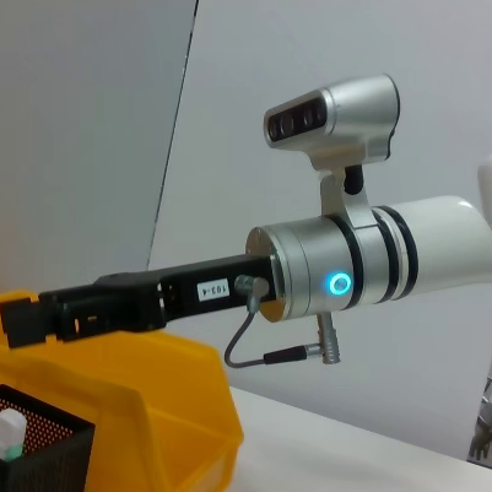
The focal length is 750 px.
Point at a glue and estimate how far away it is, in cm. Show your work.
Location: (10, 431)
Endpoints: (5, 460), (12, 408)
Span in pixels = √((12 − 5)² + (460 − 408)²) = 52 px
Actual span ≈ 2.6 cm
Depth = focal length × actual span / span in pixels = 750 × 2.6 / 52 = 37.5 cm
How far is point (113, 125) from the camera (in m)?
0.75
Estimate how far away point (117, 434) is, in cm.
46.2
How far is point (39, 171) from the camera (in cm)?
64.7
